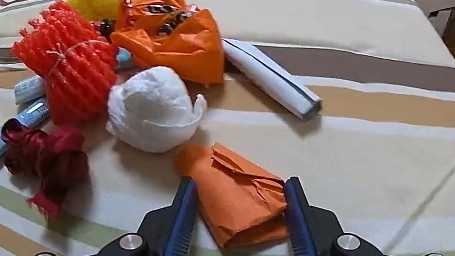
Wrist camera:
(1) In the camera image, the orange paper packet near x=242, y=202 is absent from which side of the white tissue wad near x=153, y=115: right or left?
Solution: left
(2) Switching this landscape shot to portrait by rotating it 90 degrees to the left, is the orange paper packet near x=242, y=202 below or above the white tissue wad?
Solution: above
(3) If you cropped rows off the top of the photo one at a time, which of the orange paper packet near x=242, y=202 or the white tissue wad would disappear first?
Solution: the white tissue wad
